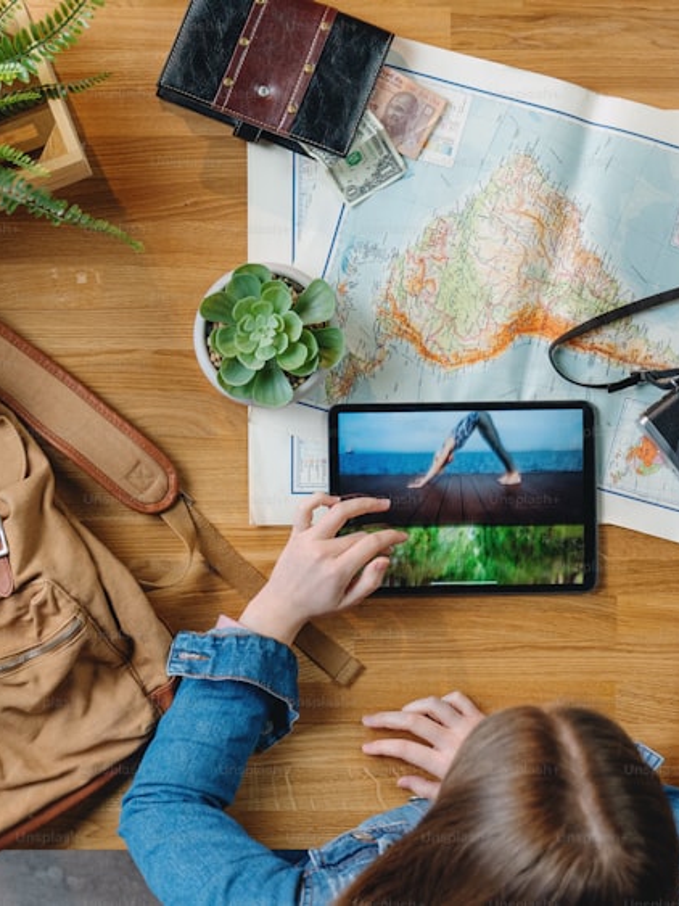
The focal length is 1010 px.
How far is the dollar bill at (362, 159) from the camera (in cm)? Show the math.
Edge pixels: (327, 176), (390, 139)
Actual span ~ 9.1 cm
Span in pixels = sqrt((390 - 327)**2 + (176 - 139)**2) = 73 px
Distance from the camera = focal length * actual span / span in pixels = 1010 * 9.1 / 73 = 125.9 cm
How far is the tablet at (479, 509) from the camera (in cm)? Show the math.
Edge pixels: (329, 492), (598, 492)
Actual span ~ 33.7 cm
Span in pixels = 598 - 329 = 269 px
Distance from the camera = focal length * actual span / span in pixels = 1010 * 33.7 / 269 = 126.5 cm
